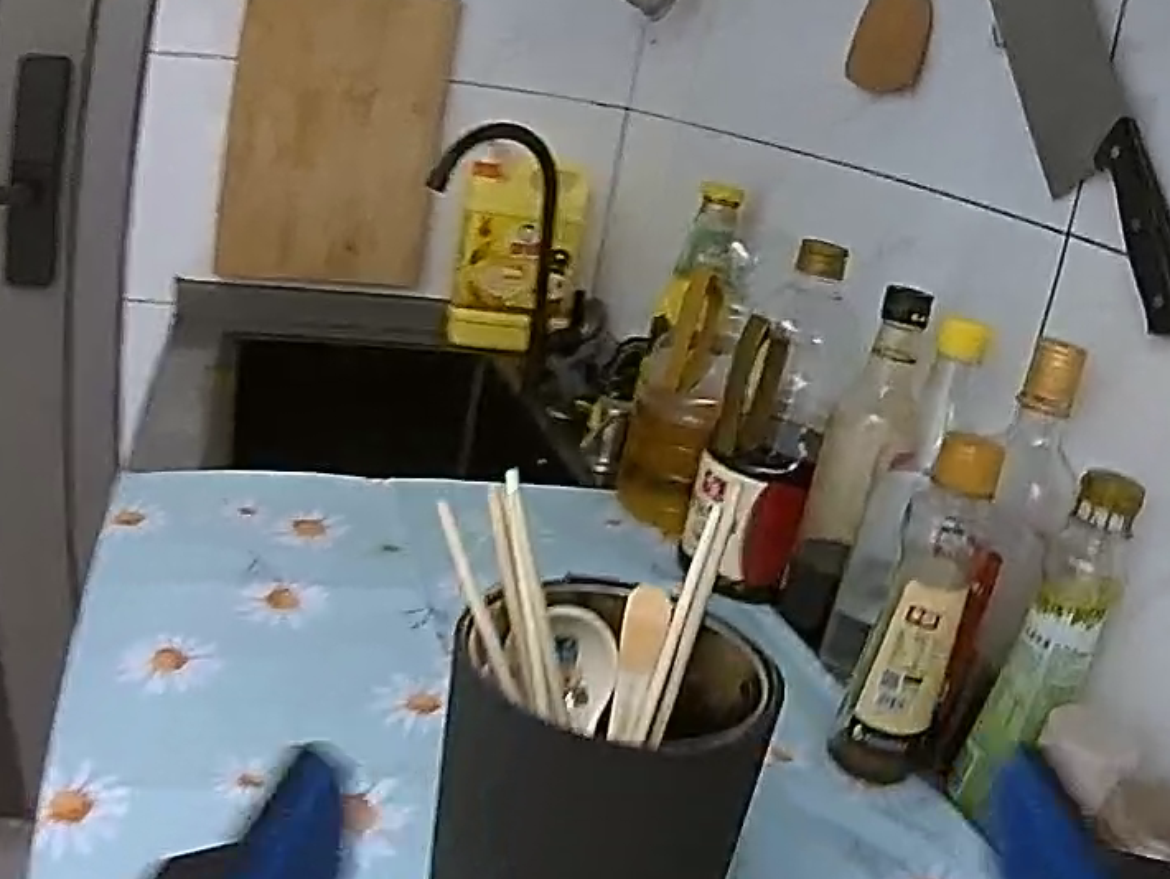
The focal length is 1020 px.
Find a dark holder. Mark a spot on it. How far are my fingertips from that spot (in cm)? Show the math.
Where the fingertips would meet: pixel (677, 764), depth ~ 13.1 cm
Dark holder: pixel (585, 856), depth ~ 29.2 cm
Ahead = object depth - fingertip depth = 29.2 - 13.1 = 16.1 cm
Right of the fingertips ~ -2.8 cm
Down from the fingertips ~ 7.3 cm
Total distance = sqrt(ahead**2 + right**2 + down**2) = sqrt(16.1**2 + (-2.8)**2 + 7.3**2) = 17.9 cm
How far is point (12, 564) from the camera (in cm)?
117.7
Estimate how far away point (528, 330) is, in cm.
120.5
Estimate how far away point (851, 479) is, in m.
0.656
